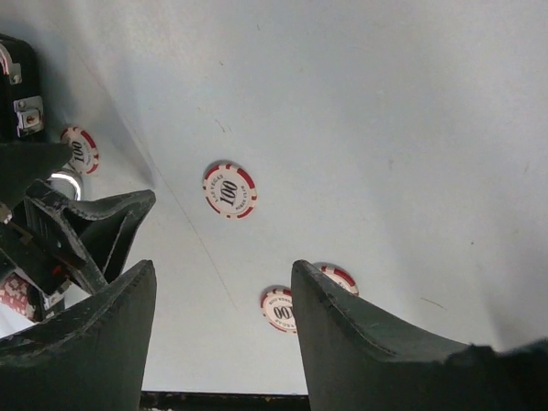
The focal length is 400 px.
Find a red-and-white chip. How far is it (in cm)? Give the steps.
Location: (229, 186)
Endpoints: (209, 170), (251, 211)
Size in pixels = √((251 − 209)² + (211 − 170)²) = 59 px
Actual size ≈ 4.0 cm
Distance from the camera = focal length × actual size ÷ size in pixels = 400 × 4.0 ÷ 59 = 27.1 cm
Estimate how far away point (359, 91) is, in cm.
20.7
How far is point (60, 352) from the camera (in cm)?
6.9
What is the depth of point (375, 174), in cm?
22.3
